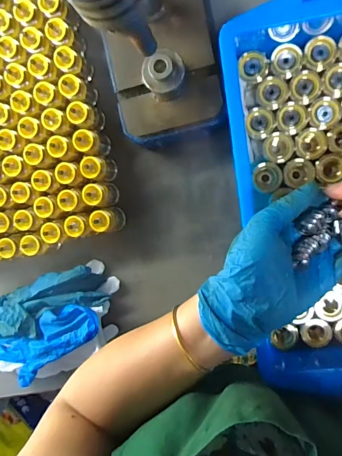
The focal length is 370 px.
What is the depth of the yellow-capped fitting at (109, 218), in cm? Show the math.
Endpoints: (88, 223), (125, 217)
Actual size ≈ 4.7 cm
Apparent size = sqrt((125 - 88)^2 + (223 - 217)^2) = 37 px
Depth = focal length * actual size / apparent size = 370 * 4.7 / 37 = 47.0 cm
